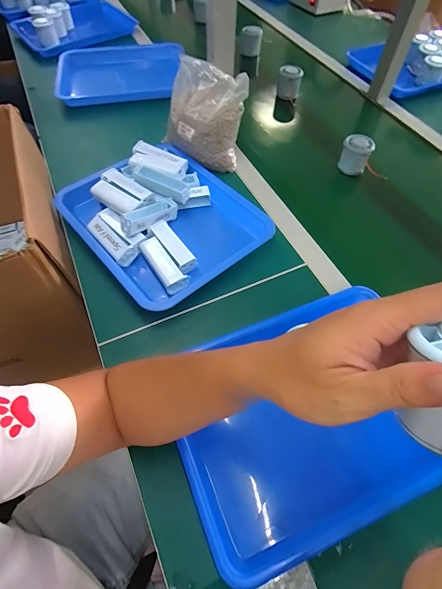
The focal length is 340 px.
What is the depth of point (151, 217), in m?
0.56
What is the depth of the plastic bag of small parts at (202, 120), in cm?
65.3
